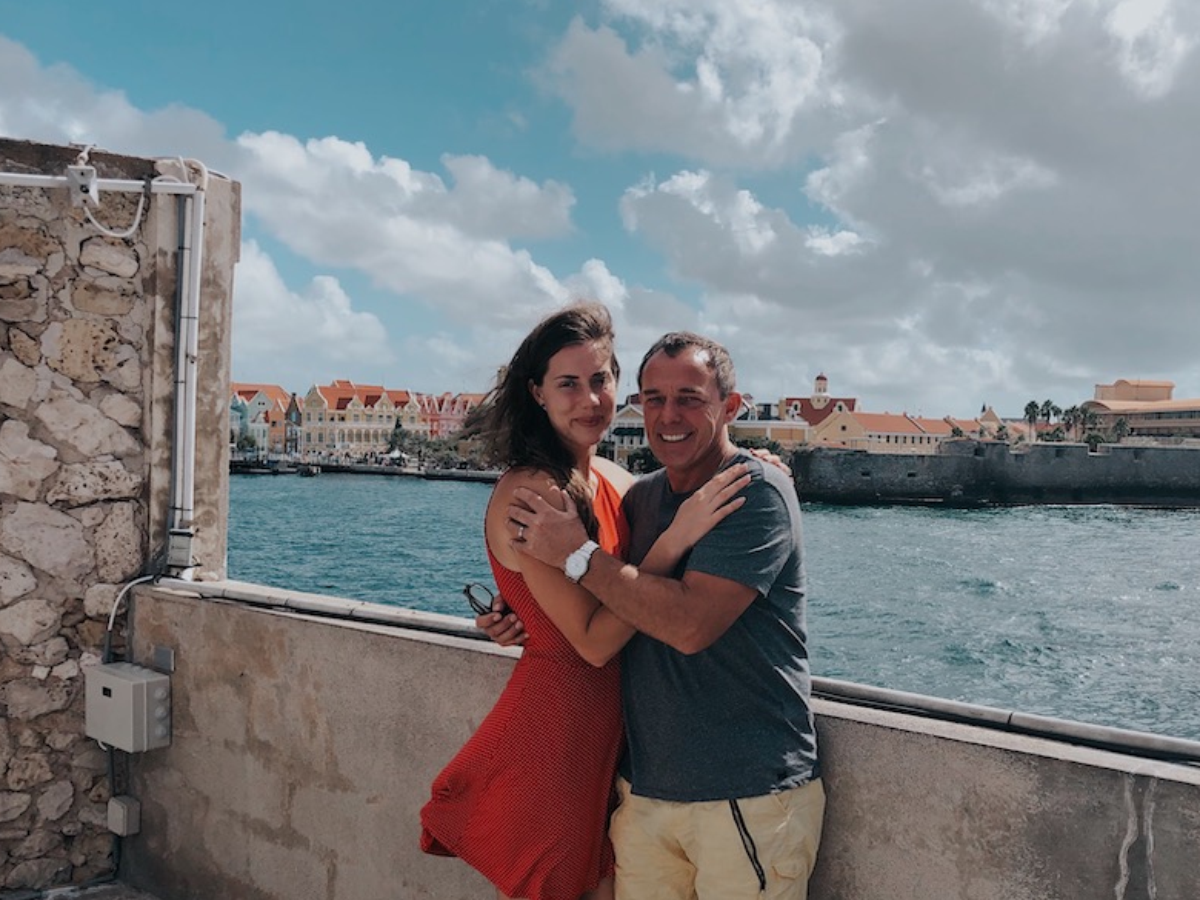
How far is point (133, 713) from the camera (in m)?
3.020
